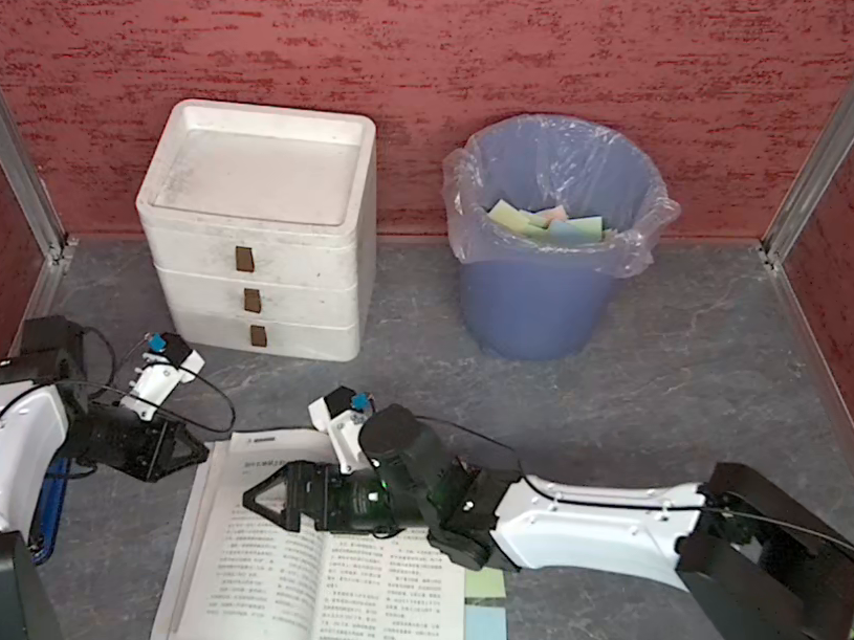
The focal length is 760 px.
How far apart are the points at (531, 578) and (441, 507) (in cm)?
28.0
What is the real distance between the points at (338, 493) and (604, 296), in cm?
44.4
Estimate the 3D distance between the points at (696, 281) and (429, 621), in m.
0.677
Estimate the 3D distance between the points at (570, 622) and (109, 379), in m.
0.570
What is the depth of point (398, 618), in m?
0.854
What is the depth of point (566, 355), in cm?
108.5
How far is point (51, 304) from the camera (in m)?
1.170
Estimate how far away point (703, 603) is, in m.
0.492
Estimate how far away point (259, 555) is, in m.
0.839
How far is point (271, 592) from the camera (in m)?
0.816
